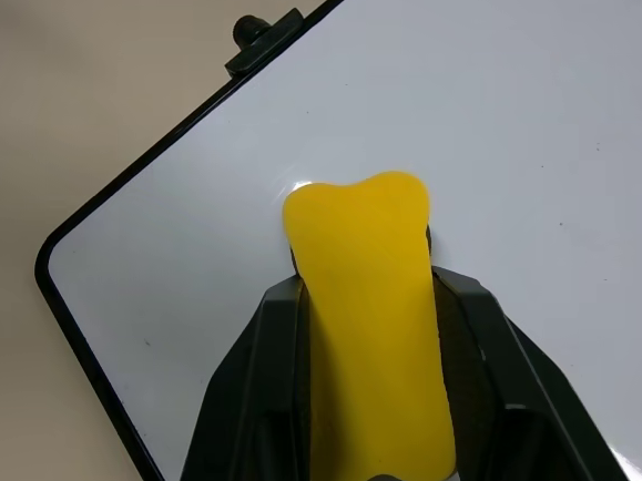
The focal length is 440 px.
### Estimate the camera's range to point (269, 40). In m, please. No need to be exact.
0.14 meters

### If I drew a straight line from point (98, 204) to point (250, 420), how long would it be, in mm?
93 millimeters

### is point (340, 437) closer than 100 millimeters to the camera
Yep

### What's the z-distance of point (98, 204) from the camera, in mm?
127 millimeters

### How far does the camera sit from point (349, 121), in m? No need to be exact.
0.13 meters

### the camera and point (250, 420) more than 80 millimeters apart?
Nope

